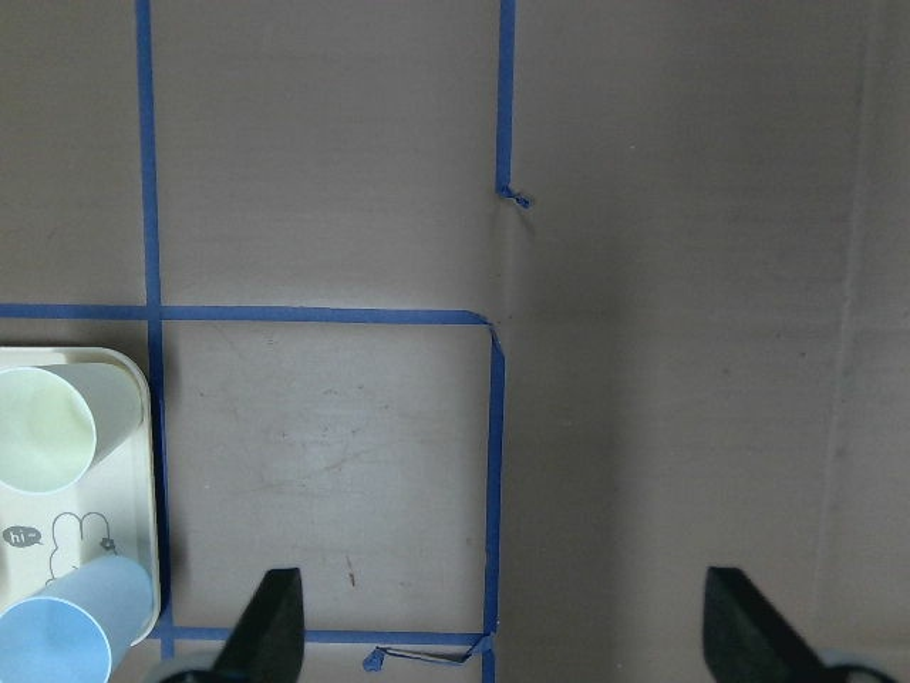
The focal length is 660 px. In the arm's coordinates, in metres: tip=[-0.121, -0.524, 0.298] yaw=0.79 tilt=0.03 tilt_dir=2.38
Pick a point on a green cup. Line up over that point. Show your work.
Green cup: at (44, 429)
Going straight down, the gripper lands at: (480, 391)
Error right in the image ≈ -0.296 m
Error up in the image ≈ -0.017 m
Image right, in the arm's axes = (cos(yaw), sin(yaw)) = (cos(0.79), sin(0.79)) = (0.704, 0.710)
Image up, in the arm's axes = (-sin(yaw), cos(yaw)) = (-0.710, 0.704)
Move = error right × image right + error up × image up = -0.296 × (0.704, 0.710) + (-0.017) × (-0.710, 0.704) = (-0.196, -0.222) m
Target = tip + move = (-0.121, -0.524) + (-0.196, -0.222) = (-0.317, -0.746) m
Length of the move = √((-0.196)² + (-0.222)²) = 0.296 m
Lined up to begin with (within 0.02 m)? 0.296 ≥ 0.02, so no
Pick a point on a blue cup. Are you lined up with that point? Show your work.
Blue cup: at (66, 642)
Going straight down, the gripper lands at: (480, 391)
Error right in the image ≈ -0.287 m
Error up in the image ≈ -0.163 m
Image right, in the arm's axes = (cos(yaw), sin(yaw)) = (cos(0.79), sin(0.79)) = (0.704, 0.710)
Image up, in the arm's axes = (-sin(yaw), cos(yaw)) = (-0.710, 0.704)
Move = error right × image right + error up × image up = -0.287 × (0.704, 0.710) + (-0.163) × (-0.710, 0.704) = (-0.086, -0.319) m
Target = tip + move = (-0.121, -0.524) + (-0.086, -0.319) = (-0.207, -0.843) m
Length of the move = √((-0.086)² + (-0.319)²) = 0.330 m
Lined up (within 0.02 m)? 0.330 ≥ 0.02, so no
